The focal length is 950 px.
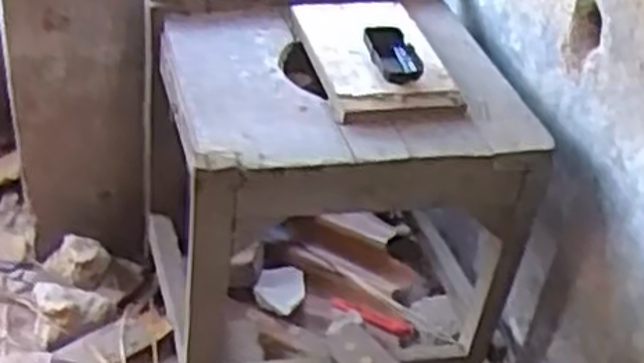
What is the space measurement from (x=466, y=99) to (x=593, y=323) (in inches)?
12.65

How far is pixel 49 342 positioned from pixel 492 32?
0.750 metres

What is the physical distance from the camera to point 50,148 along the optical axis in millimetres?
1472

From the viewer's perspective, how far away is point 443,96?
1133 mm

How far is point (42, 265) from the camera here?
1447mm

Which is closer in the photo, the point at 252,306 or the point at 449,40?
the point at 449,40

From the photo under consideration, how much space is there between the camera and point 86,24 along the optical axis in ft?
4.350

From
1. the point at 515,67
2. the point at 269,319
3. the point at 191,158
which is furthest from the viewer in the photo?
the point at 269,319

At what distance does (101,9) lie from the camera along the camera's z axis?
1.299 m

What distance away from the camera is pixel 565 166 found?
3.842 feet

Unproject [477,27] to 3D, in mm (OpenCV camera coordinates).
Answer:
(215, -214, 1315)

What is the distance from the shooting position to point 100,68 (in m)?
1.355

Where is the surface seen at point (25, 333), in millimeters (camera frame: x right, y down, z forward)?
(-422, 216, 1339)

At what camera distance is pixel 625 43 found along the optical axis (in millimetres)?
1047

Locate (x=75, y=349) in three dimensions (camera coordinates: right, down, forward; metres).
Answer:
(-0.338, 0.230, 1.291)

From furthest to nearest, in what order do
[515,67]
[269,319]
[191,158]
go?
1. [269,319]
2. [515,67]
3. [191,158]

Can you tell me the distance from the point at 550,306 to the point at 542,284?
3.2 cm

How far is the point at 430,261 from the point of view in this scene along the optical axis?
1522mm

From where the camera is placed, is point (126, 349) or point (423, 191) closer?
point (423, 191)

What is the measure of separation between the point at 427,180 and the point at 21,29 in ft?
2.264

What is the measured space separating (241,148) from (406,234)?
1.754 ft

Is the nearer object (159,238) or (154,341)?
(154,341)

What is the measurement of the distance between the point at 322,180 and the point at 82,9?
49.9cm
